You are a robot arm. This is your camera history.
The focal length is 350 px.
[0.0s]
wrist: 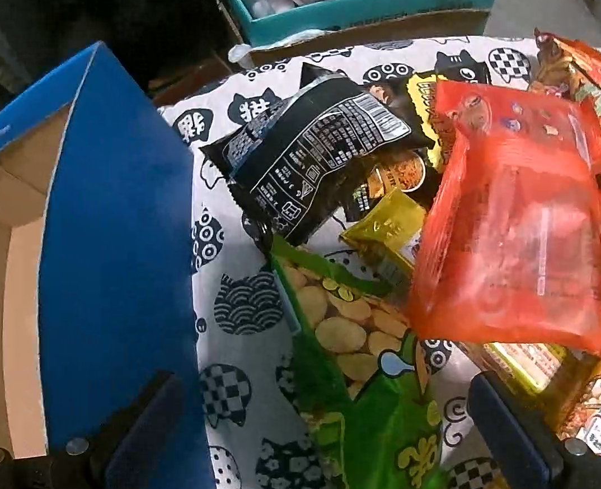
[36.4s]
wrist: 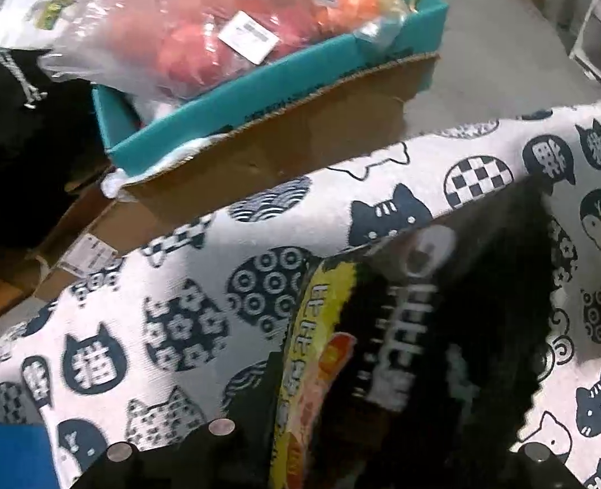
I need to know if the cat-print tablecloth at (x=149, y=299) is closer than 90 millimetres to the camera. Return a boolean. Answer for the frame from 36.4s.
False

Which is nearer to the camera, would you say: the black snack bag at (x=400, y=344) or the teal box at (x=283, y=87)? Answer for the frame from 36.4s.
The black snack bag.

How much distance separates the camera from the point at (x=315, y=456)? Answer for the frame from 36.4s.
Approx. 64 millimetres.

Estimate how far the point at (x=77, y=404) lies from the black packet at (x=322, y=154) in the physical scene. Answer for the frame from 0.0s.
Approx. 148 millimetres.

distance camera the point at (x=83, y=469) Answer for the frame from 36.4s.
Approx. 114 millimetres.

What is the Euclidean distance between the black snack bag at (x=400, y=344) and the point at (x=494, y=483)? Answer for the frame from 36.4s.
Approx. 49 millimetres.

